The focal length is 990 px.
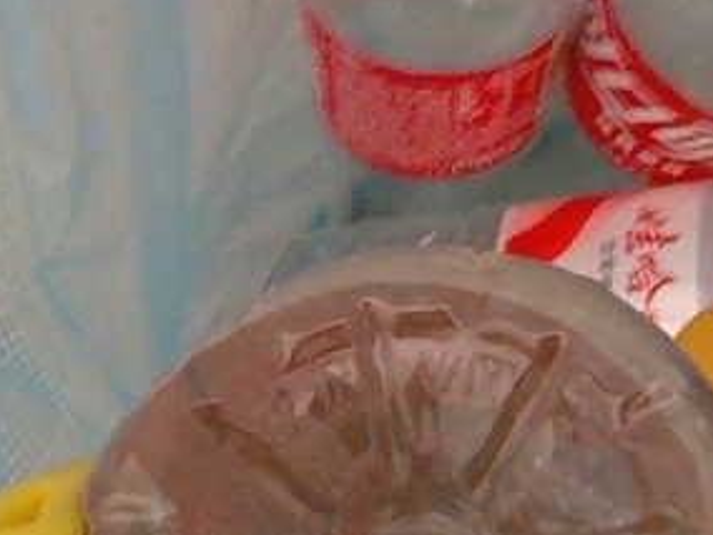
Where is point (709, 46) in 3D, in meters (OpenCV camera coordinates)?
(0.069, -0.043, 0.184)

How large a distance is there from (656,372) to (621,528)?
12mm

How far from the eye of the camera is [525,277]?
7.8cm

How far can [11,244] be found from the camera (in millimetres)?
192

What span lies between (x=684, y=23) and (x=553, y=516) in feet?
0.469

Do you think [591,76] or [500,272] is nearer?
[500,272]

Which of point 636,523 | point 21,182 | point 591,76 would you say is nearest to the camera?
point 636,523

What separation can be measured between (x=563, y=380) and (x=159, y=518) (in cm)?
3.0

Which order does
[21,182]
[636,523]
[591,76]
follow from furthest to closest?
1. [591,76]
2. [21,182]
3. [636,523]

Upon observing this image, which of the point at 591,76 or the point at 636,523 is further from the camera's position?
the point at 591,76

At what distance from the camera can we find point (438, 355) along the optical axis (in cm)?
7.3

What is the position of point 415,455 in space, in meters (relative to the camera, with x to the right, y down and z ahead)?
(0.004, 0.013, 0.071)

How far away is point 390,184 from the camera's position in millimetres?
247

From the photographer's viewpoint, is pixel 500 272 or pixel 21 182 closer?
pixel 500 272

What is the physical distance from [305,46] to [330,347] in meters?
0.174

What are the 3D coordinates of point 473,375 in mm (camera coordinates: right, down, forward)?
(9, 8, 72)

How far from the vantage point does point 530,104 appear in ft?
0.723

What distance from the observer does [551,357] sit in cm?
7.2

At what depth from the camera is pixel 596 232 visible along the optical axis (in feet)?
0.685

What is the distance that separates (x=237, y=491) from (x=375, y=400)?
0.012 meters

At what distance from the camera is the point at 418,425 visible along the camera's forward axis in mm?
72

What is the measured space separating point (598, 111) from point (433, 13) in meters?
0.047

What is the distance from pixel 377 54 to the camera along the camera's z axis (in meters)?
0.202
